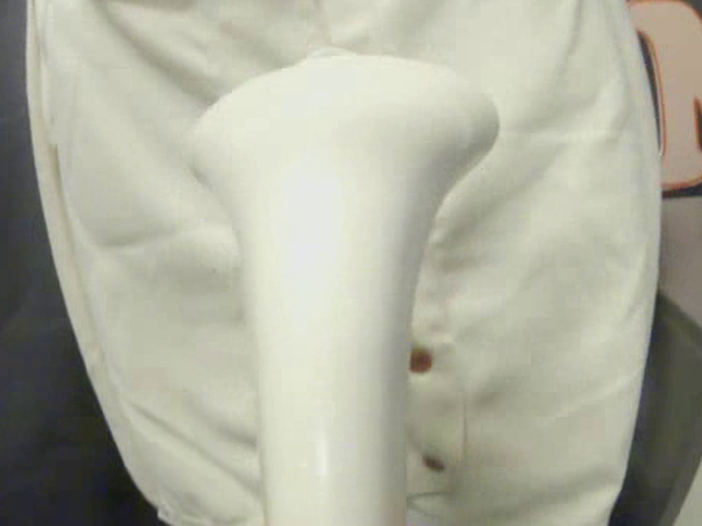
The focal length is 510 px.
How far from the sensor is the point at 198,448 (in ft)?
1.067

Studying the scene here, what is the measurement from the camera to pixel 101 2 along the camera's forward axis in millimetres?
267

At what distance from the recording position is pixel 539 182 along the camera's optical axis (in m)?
0.257

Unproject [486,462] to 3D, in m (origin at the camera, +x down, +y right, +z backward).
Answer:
(0.141, 0.086, -0.288)

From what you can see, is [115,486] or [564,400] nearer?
[564,400]

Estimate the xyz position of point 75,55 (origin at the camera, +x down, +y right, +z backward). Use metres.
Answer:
(-0.167, -0.181, -0.281)

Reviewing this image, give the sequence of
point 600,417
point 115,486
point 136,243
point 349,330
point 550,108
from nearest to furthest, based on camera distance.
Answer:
point 349,330
point 550,108
point 600,417
point 136,243
point 115,486

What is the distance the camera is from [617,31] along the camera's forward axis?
0.812 feet

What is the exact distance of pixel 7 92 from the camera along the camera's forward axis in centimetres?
45.4

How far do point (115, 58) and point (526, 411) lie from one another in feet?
1.170

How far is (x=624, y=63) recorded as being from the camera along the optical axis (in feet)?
0.816

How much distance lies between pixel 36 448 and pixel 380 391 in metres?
0.492

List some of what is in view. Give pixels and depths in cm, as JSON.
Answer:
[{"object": "cream button-up shirt", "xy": [551, 150], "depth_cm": 25.1}, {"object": "cream garment steamer", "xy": [341, 257], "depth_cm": 10.5}]

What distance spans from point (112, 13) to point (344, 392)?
31.5 centimetres

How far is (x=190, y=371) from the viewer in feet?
1.031

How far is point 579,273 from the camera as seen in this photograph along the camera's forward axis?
26.4cm

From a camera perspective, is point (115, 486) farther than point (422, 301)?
Yes

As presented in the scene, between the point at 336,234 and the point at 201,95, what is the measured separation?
0.703ft
